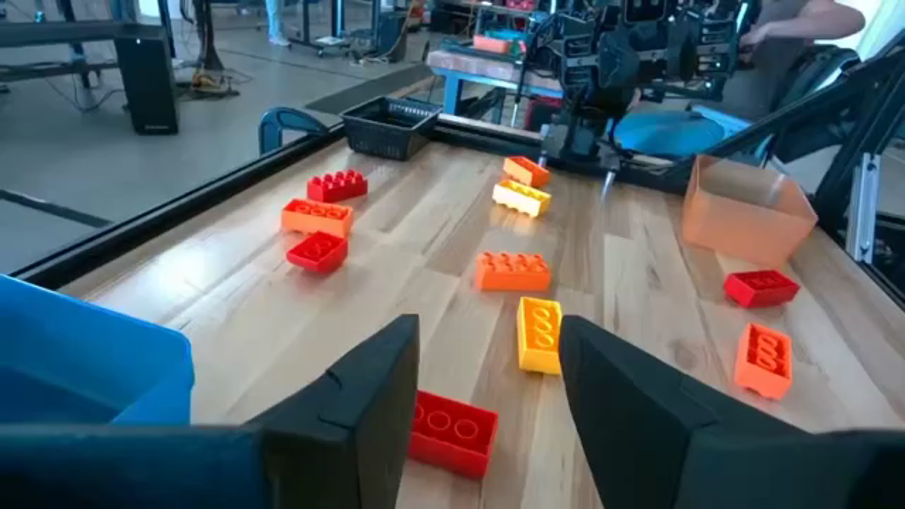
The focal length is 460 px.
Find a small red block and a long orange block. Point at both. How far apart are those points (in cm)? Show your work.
Small red block: pixel (318, 253), depth ≈ 39.2 cm
Long orange block: pixel (765, 345), depth ≈ 36.4 cm
Gap across the image ≈ 37.3 cm
Depth gap = 39.2 - 36.4 = 2.8 cm
Distance = √(gap across the image² + depth gap²) = √(37.3² + 2.8²) = 37.4 cm
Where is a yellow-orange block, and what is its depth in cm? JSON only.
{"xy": [539, 311], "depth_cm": 36.2}
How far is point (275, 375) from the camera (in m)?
0.299
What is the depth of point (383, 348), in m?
0.084
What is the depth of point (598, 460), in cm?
8.7
